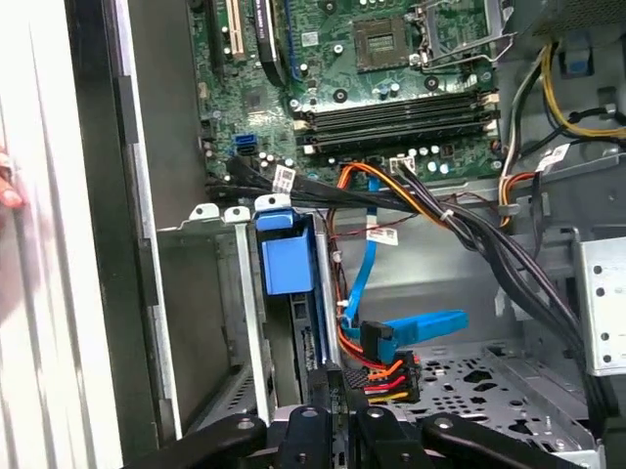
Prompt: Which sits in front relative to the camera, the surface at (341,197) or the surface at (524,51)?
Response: Closer: the surface at (341,197)

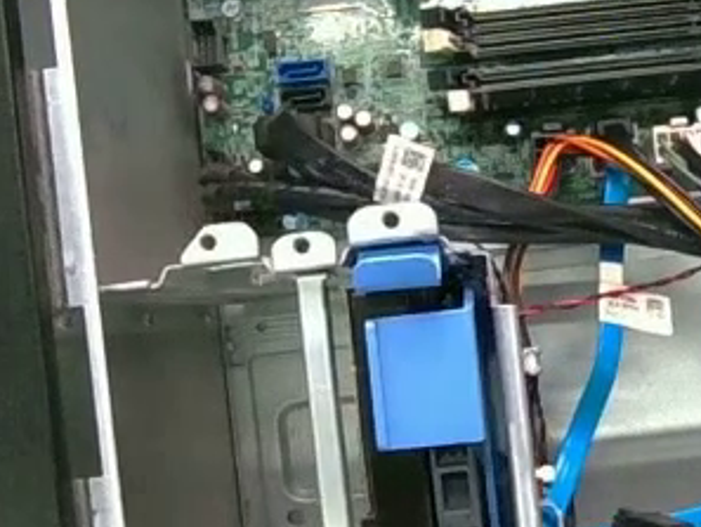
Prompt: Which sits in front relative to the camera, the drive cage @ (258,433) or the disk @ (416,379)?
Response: Closer: the disk

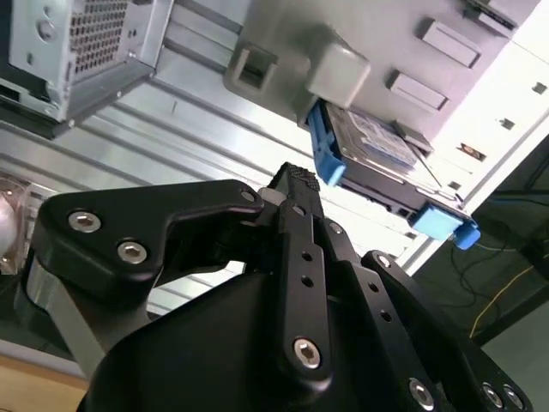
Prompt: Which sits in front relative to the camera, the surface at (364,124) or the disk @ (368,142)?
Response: Closer: the disk @ (368,142)

